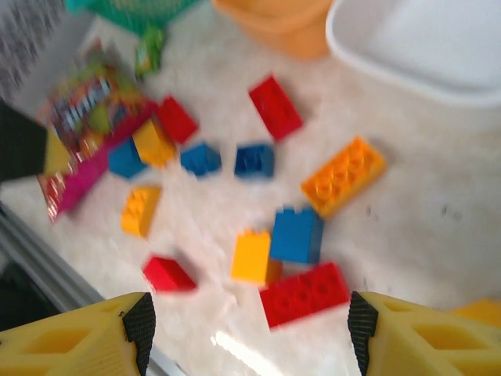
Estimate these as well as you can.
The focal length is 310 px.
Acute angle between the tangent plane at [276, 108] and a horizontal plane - 2°
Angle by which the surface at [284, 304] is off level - 2°
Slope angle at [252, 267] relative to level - 1°
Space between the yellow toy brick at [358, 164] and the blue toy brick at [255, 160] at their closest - 3.6 centimetres
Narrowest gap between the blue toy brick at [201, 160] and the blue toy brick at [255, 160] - 3.0 centimetres
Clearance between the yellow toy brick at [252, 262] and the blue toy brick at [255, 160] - 5.2 centimetres
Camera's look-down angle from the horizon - 56°
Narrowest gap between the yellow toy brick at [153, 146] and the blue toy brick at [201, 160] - 4.0 centimetres
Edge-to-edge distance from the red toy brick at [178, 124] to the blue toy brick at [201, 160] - 4.2 centimetres
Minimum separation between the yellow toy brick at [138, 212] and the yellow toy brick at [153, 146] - 2.6 centimetres
